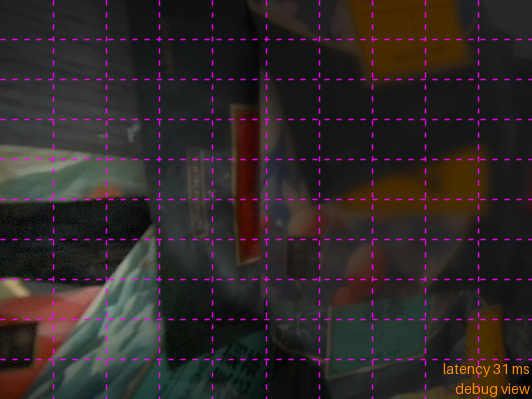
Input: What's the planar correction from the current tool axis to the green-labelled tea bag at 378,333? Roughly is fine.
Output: Right by 1 inch and up by 1 inch
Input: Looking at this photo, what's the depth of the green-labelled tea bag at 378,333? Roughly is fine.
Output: Roughly 4 inches
